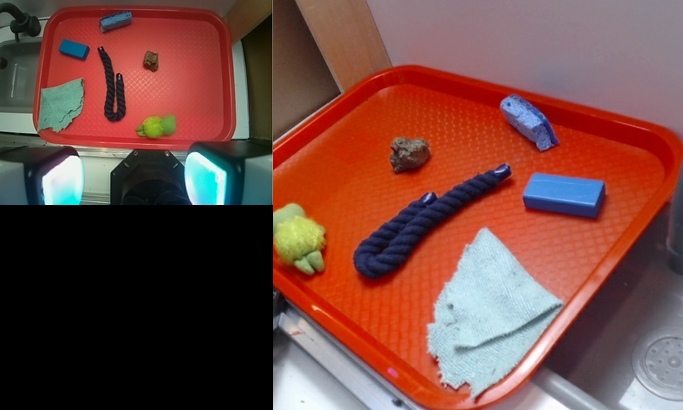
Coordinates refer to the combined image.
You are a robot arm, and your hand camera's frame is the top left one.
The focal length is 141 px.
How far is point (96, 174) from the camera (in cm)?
31.3
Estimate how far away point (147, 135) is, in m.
0.297
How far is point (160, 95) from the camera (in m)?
0.323
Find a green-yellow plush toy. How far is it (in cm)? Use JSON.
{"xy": [157, 126], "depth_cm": 28.9}
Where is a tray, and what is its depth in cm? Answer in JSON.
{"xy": [192, 103], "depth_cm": 32.1}
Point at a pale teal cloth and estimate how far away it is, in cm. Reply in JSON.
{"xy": [60, 103], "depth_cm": 31.8}
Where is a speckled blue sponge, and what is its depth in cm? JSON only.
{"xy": [115, 20], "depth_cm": 32.3}
